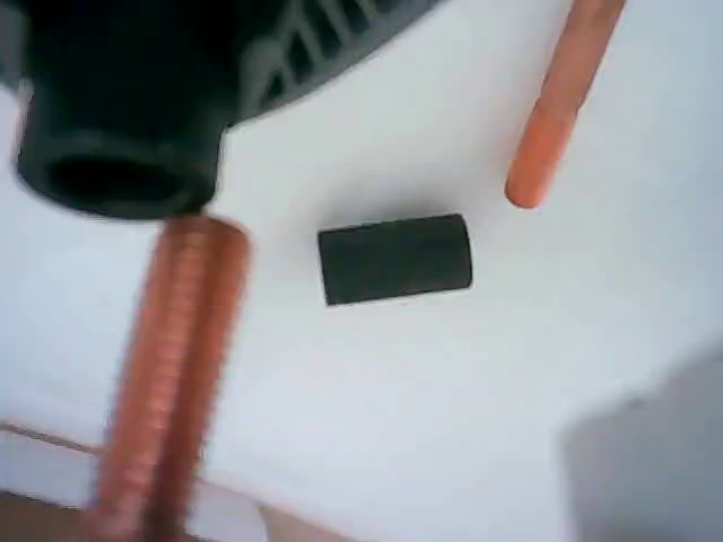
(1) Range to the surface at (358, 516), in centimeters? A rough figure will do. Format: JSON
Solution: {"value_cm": 18}
